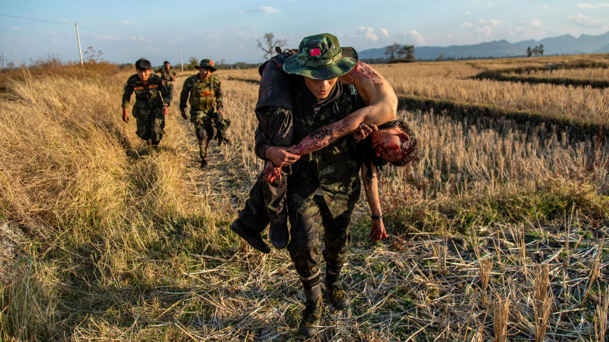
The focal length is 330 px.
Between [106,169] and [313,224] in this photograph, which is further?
[106,169]

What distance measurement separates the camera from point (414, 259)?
10.7 feet

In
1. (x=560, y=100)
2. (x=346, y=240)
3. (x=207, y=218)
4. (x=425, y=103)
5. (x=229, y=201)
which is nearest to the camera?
(x=346, y=240)

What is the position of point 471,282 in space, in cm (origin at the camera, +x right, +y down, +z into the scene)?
(146, 97, 289)

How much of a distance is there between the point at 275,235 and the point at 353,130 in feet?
2.94

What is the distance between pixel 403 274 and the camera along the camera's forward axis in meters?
3.05

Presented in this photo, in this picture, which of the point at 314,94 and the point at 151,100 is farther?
the point at 151,100

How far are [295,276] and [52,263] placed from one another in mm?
2321

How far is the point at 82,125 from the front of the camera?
609 centimetres

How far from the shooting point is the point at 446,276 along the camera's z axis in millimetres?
2977

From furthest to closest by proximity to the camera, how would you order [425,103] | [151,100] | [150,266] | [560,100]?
[425,103] → [560,100] → [151,100] → [150,266]

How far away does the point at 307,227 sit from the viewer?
7.41 feet

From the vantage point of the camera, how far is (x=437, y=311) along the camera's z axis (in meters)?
2.61

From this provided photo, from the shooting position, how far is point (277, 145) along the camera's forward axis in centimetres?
207

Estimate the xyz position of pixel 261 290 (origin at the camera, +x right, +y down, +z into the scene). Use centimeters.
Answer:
(-38, 107, 296)

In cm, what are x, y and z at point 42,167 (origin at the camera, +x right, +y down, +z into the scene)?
(-335, -4, 422)

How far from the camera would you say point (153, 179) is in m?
5.14

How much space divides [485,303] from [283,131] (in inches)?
82.4

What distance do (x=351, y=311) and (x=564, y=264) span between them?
1992 millimetres

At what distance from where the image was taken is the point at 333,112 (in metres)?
2.18

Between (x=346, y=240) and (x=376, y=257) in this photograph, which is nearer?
(x=346, y=240)

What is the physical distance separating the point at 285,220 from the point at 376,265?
137 cm

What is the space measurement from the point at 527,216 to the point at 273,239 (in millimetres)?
3082
